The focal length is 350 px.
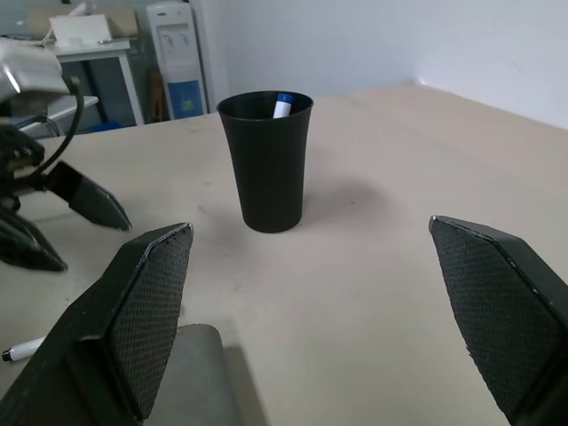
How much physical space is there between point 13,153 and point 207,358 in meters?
0.189

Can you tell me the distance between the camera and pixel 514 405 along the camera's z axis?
0.066 m

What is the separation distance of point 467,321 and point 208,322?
0.198 metres

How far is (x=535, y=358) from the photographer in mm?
61

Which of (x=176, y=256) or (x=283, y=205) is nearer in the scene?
(x=176, y=256)

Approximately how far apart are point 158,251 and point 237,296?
200 millimetres

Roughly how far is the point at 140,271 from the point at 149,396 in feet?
0.085

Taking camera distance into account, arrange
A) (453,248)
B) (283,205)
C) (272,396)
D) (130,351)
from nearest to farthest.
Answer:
(130,351)
(453,248)
(272,396)
(283,205)

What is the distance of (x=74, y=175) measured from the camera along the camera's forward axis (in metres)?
0.282

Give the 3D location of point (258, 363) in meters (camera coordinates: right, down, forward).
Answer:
(-0.013, 0.093, 0.217)

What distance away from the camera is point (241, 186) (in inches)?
12.92

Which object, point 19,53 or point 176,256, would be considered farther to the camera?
point 19,53

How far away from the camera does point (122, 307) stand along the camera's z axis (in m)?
0.061

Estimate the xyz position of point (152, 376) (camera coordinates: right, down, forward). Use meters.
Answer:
(-0.026, 0.034, 0.072)

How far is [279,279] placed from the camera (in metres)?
0.283

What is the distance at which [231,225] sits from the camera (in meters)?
0.351

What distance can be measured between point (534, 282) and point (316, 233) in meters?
0.268

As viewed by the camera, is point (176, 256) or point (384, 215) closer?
point (176, 256)

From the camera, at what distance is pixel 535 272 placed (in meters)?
0.065

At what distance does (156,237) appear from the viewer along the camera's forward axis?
82 mm

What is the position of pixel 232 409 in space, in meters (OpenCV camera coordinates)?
(-0.024, 0.099, 0.176)

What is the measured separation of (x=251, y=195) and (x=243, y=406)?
18.1 centimetres

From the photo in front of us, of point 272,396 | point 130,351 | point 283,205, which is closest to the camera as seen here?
point 130,351
